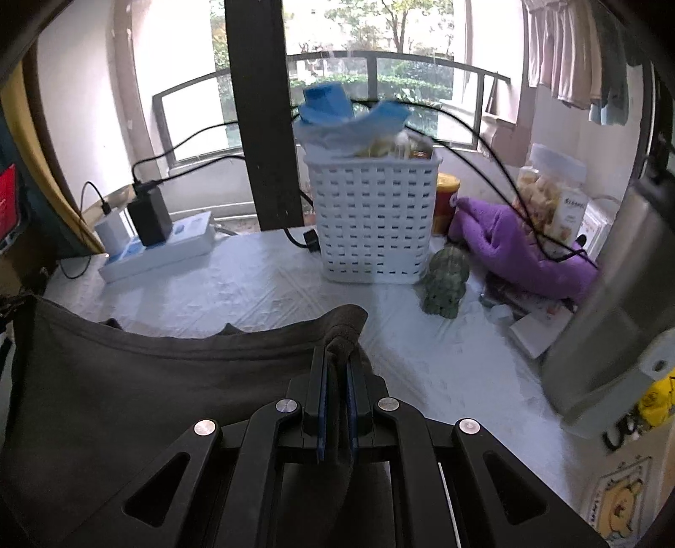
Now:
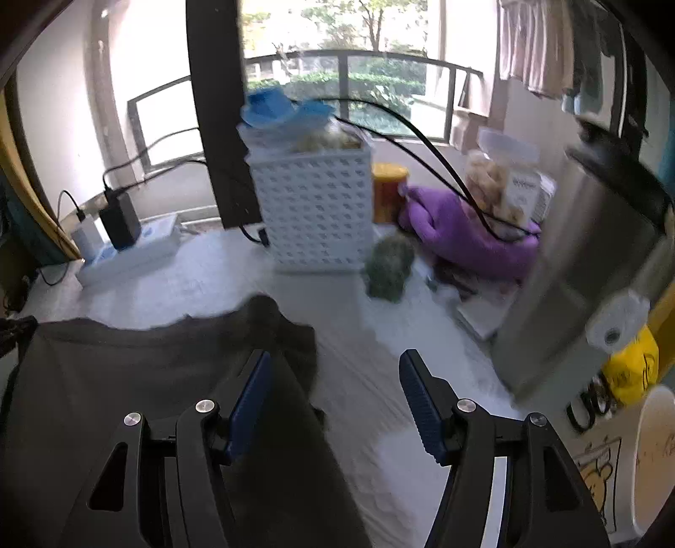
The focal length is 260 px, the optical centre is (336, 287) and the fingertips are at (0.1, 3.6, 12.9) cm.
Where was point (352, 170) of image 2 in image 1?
[418, 180]
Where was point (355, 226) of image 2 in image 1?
[416, 238]
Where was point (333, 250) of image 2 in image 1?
[390, 261]
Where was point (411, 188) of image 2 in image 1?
[461, 199]
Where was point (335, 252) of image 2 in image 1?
[391, 263]
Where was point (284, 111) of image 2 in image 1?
[349, 110]
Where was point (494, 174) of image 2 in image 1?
[544, 191]
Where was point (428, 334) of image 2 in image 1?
[482, 352]
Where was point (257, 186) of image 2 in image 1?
[313, 188]
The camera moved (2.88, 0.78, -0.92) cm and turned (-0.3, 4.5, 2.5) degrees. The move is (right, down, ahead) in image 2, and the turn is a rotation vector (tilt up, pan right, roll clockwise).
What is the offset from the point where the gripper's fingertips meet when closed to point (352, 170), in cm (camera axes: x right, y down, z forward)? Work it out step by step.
Same point in image 1: (418, 180)
Lens distortion: too large to triangulate
Depth by eye ≈ 17.3 cm
Right of the camera ≈ 1.1 cm
Down from the camera ≈ -8.4 cm
From the fingertips = (right, down, depth) − fingertips = (1.1, -8.4, 17.3) − (0.1, 3.6, 12.9) = (1.0, -12.0, 4.4) cm
Between the fingers? no
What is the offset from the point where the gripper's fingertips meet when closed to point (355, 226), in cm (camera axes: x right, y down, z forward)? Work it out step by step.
Same point in image 1: (416, 238)
Lens distortion: small
Without the rotation = (416, 238) rotated by (0.3, -4.5, -2.5) degrees = (392, 235)
Parallax in x = 392 − 355 = 37 px
Pixels from centre = 392 − 336 = 56 px
Depth = (focal length × move right − pixels from centre × move ahead) / parallax = (260 × 2.88 − 56 × (-0.92)) / 37 = (748.8 − (-51.52)) / 37 = 800.32 / 37 = 21.6 cm
Right of the camera ≈ 1.7 cm
Down from the camera ≈ -5.2 cm
From the fingertips = (right, down, depth) − fingertips = (1.7, -5.2, 21.6) − (0.1, 3.6, 12.9) = (1.6, -8.8, 8.7) cm
Between the fingers? no
